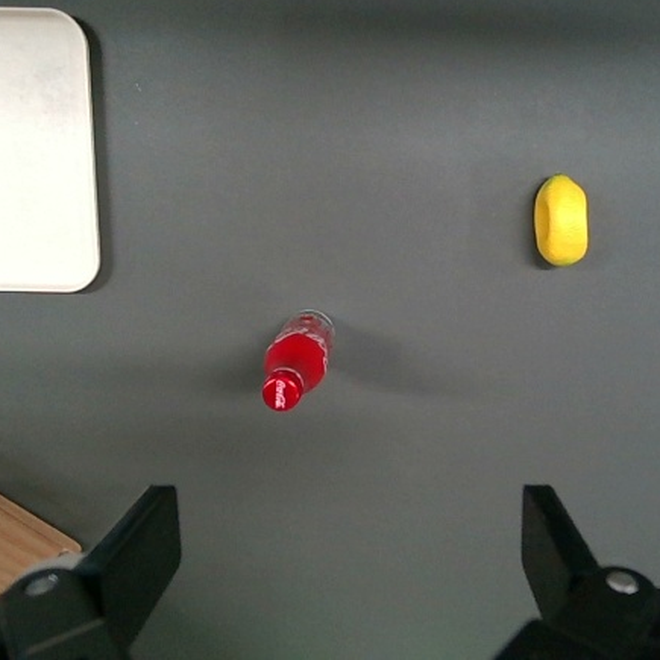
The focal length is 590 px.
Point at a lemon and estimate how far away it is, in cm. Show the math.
Location: (559, 219)
Edges: (560, 175), (560, 266)
Size in pixels = 266 - 175 = 91 px
True size ≈ 8.7 cm
Depth = focal length * true size / size in pixels = 590 * 8.7 / 91 = 56.4 cm
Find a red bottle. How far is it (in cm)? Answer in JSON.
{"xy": [296, 363], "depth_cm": 45.4}
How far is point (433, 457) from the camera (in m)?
0.631
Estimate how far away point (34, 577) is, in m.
0.099
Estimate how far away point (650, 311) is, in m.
0.608
